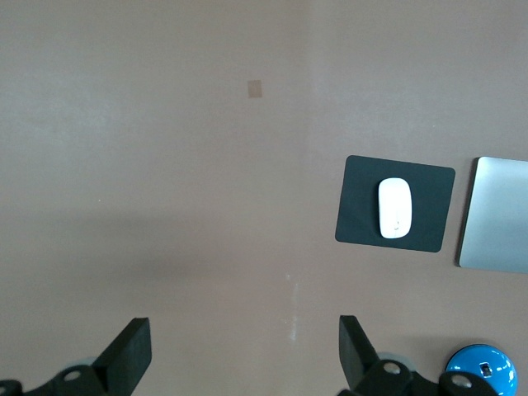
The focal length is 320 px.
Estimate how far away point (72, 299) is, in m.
0.607
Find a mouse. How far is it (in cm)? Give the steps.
Location: (394, 200)
Endpoints: (394, 177), (396, 237)
Apparent size = √((396 - 394)² + (237 - 177)²) = 60 px
True size ≈ 11.0 cm
Distance from the camera = focal length × true size / apparent size = 320 × 11.0 / 60 = 58.7 cm
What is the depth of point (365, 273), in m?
0.612
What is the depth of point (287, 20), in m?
0.547
